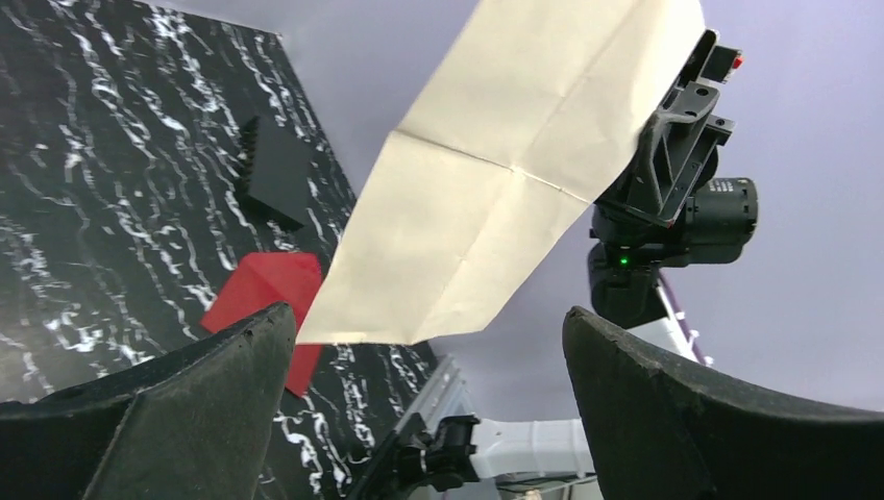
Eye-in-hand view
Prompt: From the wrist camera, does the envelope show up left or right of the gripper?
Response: right

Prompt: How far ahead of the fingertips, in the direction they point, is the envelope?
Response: about 0.083m

